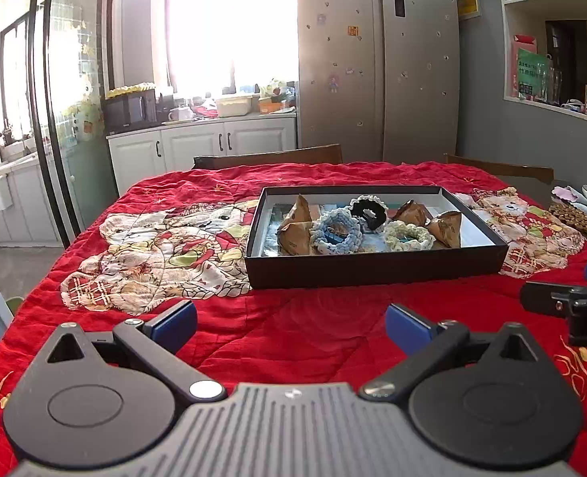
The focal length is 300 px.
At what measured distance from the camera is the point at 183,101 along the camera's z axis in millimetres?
1906

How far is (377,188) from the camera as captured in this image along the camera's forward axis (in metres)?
0.486

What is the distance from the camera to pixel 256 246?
37.0 cm

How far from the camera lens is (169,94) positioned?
185.3 centimetres

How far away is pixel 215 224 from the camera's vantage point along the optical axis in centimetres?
45.7

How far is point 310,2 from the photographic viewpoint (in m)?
1.123

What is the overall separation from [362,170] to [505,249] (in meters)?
0.422

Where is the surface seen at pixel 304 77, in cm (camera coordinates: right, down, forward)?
(5.2, -79.4, 132.2)

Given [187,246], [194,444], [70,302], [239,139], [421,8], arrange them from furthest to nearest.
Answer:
[239,139]
[421,8]
[187,246]
[70,302]
[194,444]

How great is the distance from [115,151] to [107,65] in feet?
2.515

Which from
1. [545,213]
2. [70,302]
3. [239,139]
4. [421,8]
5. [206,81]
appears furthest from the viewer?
[206,81]

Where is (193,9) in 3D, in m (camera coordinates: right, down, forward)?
(-0.783, -1.790, 1.724)

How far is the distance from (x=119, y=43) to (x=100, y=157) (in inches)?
37.72

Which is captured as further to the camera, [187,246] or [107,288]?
[187,246]

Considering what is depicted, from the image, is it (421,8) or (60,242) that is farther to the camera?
(60,242)

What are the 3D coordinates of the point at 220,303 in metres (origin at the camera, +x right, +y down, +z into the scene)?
(-0.076, 0.067, 0.296)

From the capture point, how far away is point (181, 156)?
1.833m

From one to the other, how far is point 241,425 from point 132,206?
0.593 meters

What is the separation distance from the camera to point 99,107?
173.8 centimetres

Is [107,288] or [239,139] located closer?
[107,288]

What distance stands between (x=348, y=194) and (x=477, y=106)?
4.429 feet

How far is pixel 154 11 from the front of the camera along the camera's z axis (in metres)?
1.631

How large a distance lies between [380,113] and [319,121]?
0.323 metres
